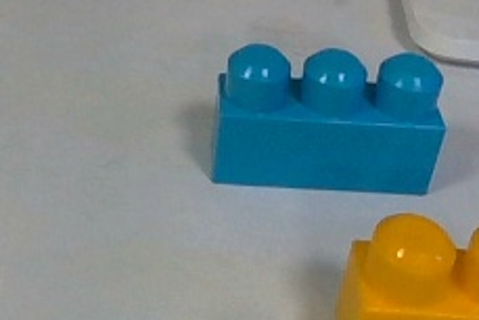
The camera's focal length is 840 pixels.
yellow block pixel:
column 450, row 304
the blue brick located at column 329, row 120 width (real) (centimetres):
6.3
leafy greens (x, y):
leafy greens not found
